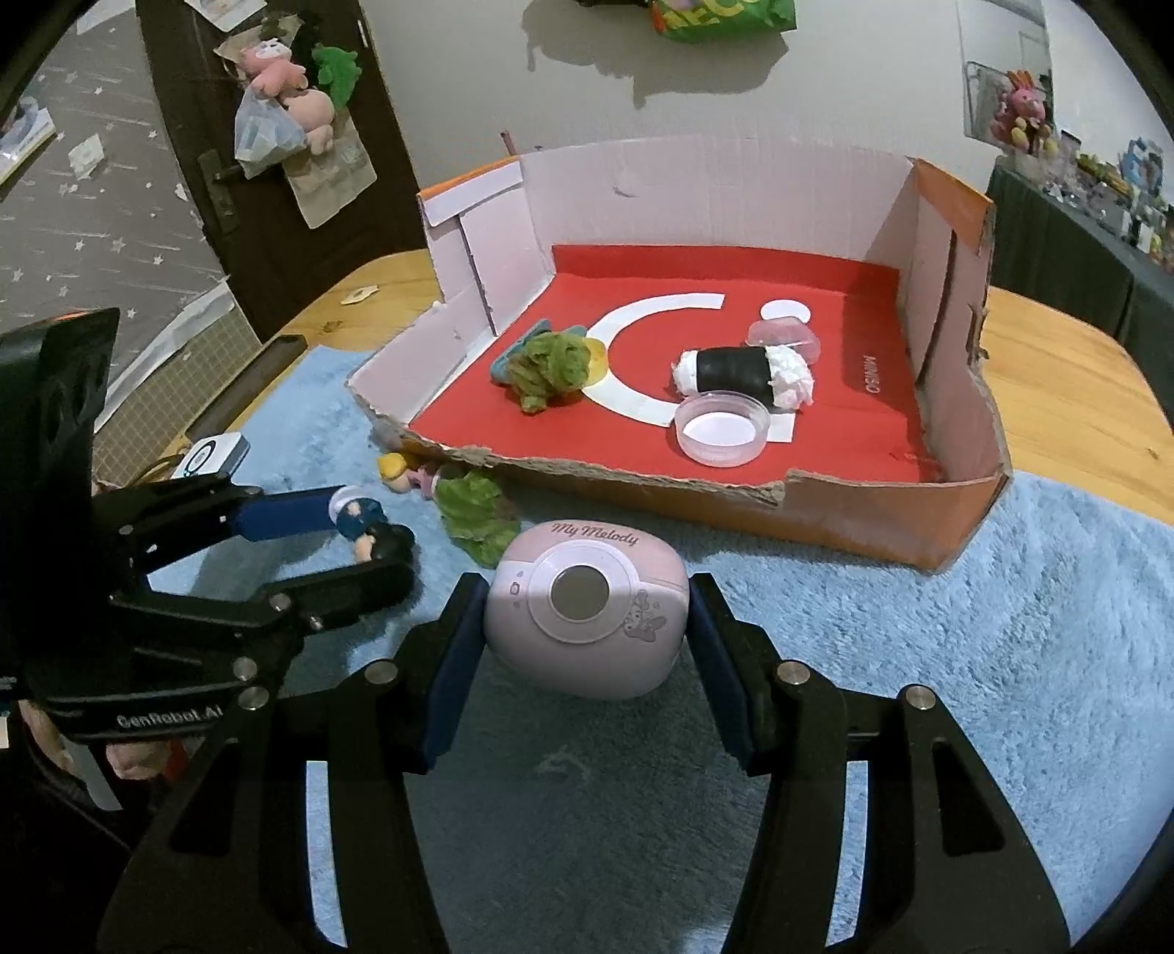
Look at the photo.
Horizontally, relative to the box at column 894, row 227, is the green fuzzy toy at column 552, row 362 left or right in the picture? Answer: left
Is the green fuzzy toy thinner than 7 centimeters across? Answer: yes
